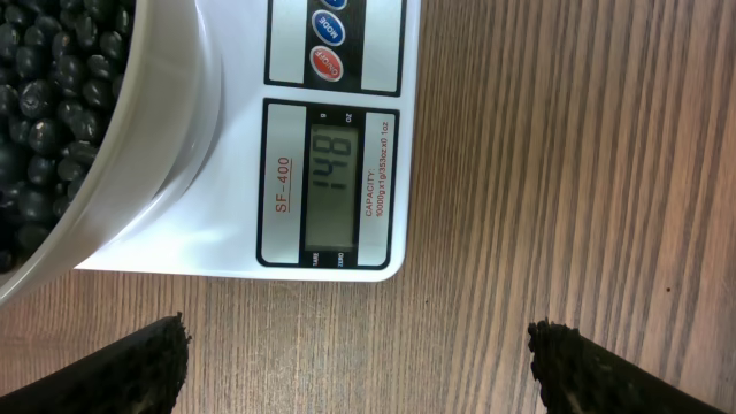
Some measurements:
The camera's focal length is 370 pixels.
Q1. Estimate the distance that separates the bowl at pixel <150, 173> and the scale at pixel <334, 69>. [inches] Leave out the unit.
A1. 3.4

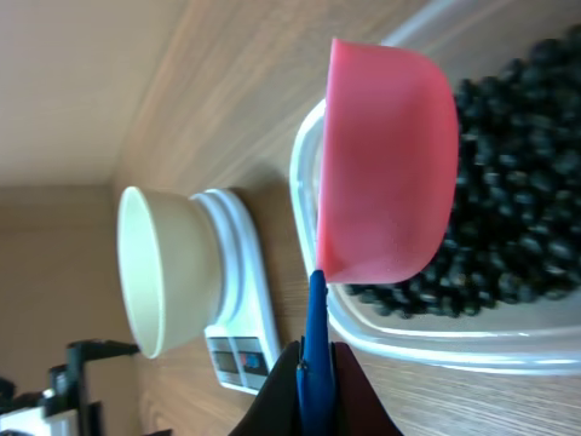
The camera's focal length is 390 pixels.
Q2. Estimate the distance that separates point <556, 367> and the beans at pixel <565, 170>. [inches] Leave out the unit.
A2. 2.6

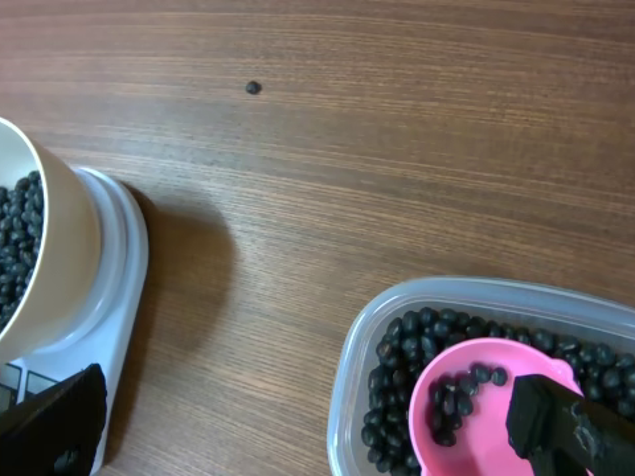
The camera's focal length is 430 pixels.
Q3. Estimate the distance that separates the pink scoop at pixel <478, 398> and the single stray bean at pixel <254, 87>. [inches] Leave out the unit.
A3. 10.3

